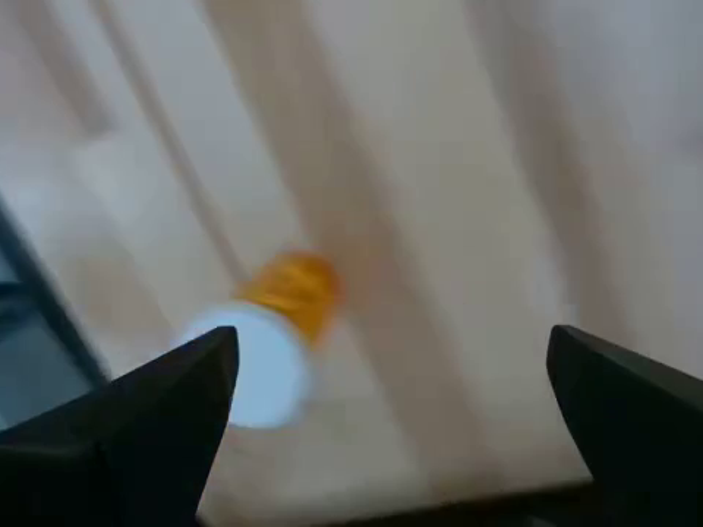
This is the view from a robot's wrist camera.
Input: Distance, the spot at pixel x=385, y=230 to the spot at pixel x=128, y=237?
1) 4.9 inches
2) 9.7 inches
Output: 1)
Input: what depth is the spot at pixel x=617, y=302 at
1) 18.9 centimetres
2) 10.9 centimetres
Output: 1)
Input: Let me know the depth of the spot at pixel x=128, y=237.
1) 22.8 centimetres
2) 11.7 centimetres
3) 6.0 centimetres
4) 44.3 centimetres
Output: 1)
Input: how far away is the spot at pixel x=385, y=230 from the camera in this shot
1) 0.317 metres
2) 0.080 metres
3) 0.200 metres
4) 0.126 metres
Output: 3)
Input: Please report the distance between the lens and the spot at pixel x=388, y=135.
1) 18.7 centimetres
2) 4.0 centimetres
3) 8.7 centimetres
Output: 1)
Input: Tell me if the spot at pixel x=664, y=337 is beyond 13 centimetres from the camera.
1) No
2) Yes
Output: 2)
